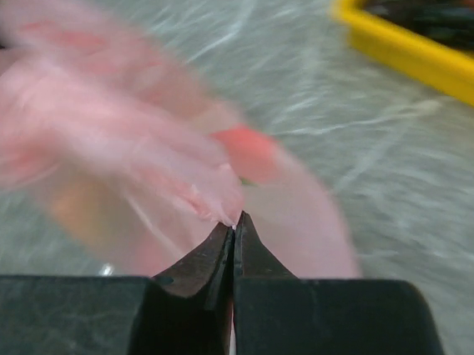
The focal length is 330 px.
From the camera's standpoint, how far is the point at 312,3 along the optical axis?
43.8 cm

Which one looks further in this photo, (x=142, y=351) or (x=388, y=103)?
(x=388, y=103)

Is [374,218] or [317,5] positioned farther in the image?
[317,5]

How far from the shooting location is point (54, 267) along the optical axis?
1.247 feet

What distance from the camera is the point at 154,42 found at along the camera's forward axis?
471 mm

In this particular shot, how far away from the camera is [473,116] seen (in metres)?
0.34

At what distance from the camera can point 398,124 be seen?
1.163 feet

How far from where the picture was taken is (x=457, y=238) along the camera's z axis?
30.3 cm

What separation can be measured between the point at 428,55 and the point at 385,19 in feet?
0.22

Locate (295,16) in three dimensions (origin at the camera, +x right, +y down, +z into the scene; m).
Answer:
(0.079, -0.216, 0.436)

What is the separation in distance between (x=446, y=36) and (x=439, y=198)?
178 millimetres

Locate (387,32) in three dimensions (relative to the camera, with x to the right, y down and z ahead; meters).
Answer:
(0.153, -0.147, 0.326)

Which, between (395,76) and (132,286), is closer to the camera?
(132,286)

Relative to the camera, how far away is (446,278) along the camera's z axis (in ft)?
0.96

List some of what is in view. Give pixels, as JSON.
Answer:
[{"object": "blurred bag", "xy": [100, 124]}]

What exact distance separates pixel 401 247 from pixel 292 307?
12.76 inches

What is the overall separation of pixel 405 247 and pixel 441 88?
7.11 inches

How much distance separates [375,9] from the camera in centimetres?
34.9
